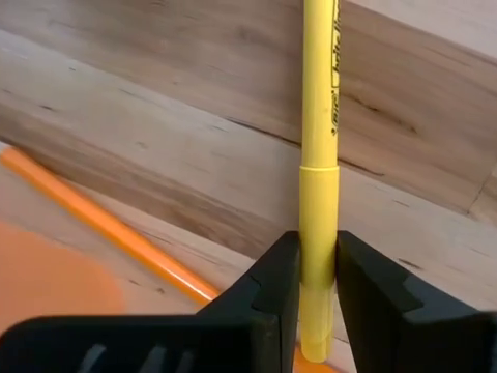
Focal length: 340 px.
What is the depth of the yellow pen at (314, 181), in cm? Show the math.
Actual size: about 1.1 cm
Edge pixels: (299, 181), (338, 181)
Apparent size = 338 - 299 = 39 px
Depth = focal length * actual size / apparent size = 340 * 1.1 / 39 = 9.6 cm
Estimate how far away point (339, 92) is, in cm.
10.1
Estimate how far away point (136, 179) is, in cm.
12.2
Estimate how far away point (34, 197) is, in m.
0.131
